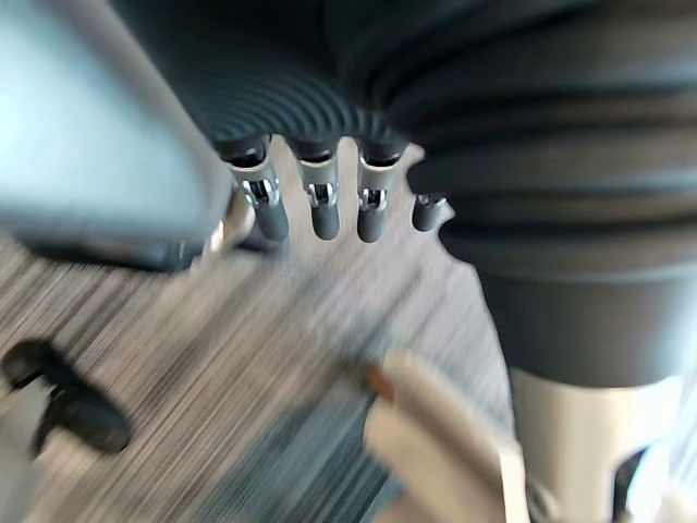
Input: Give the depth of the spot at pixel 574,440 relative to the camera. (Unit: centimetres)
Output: 6.7 cm.
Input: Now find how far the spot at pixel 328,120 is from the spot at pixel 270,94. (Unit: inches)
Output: 0.6 in.
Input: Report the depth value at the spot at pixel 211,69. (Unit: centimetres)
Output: 6.9 cm.
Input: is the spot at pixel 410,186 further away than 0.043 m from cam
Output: Yes.
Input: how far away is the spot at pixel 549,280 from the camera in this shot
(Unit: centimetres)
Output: 5.7 cm.
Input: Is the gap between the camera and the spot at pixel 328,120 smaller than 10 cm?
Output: Yes.
